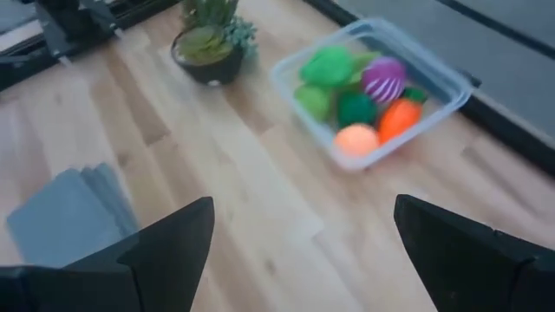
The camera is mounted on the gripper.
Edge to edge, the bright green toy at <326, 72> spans 6 cm.
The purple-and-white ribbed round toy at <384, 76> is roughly 5 cm across.
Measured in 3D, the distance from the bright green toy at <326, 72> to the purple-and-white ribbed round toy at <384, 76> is 7 cm.
